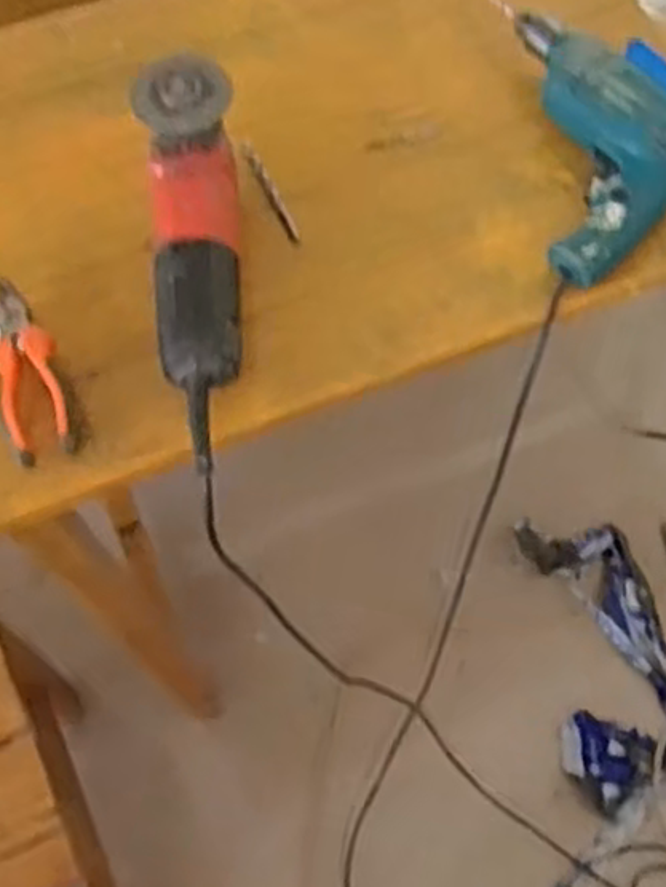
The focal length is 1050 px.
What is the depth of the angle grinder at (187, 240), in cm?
78.5
